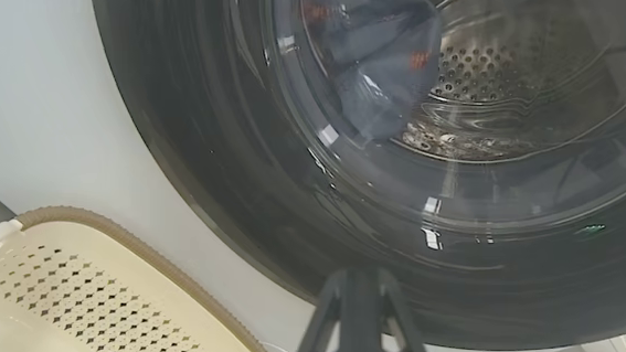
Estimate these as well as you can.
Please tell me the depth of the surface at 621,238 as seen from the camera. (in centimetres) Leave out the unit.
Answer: 34.8
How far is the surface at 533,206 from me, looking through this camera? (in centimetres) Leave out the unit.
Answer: 38.1
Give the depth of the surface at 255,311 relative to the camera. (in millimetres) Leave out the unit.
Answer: 513
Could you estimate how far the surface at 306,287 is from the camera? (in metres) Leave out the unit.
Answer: 0.407
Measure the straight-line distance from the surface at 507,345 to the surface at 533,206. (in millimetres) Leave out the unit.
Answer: 111
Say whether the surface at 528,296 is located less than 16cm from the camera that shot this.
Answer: no
